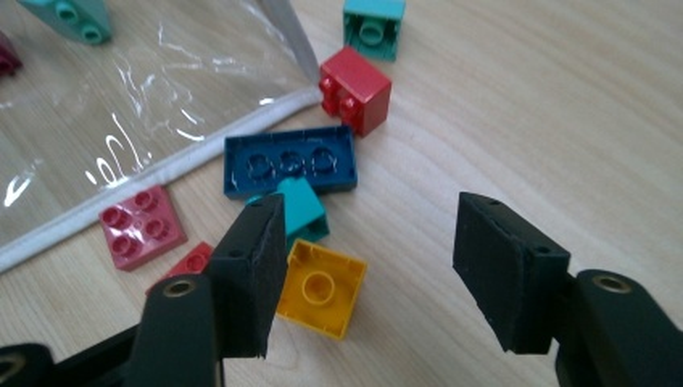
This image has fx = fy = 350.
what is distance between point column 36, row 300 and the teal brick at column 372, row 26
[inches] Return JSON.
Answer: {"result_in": 8.4}
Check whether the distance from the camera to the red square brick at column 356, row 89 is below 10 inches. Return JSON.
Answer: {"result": true}
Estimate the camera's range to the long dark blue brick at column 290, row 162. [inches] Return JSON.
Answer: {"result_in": 6.9}
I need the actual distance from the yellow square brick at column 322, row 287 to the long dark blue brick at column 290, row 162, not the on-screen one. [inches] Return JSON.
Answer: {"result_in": 2.6}
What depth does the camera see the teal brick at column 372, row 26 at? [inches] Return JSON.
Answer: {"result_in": 7.4}
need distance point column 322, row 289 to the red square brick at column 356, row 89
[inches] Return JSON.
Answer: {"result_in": 3.6}
